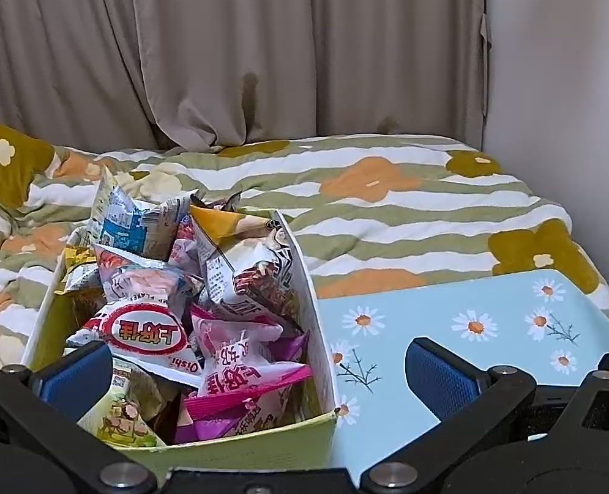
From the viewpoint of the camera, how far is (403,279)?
0.906 meters

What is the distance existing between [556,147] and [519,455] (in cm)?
141.7

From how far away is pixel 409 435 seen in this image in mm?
414

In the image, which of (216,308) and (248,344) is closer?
(248,344)

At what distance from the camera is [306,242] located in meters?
0.981

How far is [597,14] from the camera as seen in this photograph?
35.51 inches

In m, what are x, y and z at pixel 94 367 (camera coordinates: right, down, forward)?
(-0.059, 0.035, 0.116)

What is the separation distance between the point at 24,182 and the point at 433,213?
3.593 ft

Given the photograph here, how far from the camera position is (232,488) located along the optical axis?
2.31 inches

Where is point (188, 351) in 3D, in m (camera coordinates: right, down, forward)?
(-0.092, 0.085, 0.352)

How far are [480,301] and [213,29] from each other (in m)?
1.171

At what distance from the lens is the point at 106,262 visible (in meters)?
0.358

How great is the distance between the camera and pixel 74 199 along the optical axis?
1.103m

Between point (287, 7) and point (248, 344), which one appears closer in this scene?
point (248, 344)

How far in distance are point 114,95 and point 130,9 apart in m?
0.309

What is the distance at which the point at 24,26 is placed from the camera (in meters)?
1.182

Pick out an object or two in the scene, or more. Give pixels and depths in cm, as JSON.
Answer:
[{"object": "blue-and-white bag", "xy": [133, 219], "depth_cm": 42.0}, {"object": "pink packet", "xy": [243, 360], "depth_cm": 31.8}, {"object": "red-and-white packet", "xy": [139, 335], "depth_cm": 32.7}]

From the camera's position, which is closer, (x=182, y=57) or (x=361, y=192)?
(x=361, y=192)
